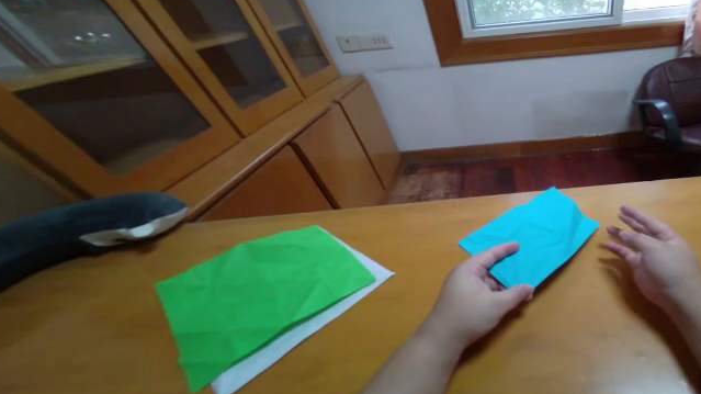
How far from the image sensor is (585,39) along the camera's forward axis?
4.006ft

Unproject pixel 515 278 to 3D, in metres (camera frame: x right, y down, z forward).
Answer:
(0.173, 0.125, 0.366)

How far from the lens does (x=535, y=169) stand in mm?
1703

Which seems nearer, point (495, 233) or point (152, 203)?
point (495, 233)

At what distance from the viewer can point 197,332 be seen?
0.537m

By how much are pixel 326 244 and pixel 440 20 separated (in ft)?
4.555

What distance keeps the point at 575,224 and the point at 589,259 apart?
64mm

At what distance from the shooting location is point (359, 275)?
521 mm

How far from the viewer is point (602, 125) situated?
1.536 meters

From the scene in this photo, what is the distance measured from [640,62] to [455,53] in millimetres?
965

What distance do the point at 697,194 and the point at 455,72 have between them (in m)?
1.425

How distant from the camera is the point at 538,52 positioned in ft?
4.517

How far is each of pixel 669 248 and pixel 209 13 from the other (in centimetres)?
210.2

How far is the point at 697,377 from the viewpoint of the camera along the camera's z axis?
0.248 meters

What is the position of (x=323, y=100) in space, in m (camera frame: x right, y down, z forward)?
(-0.106, -0.488, 1.427)

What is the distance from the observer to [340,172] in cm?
138.6

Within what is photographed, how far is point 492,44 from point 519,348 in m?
1.613

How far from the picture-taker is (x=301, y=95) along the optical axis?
143.2cm

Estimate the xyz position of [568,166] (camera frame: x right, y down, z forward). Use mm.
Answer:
(1134, -187, 1628)
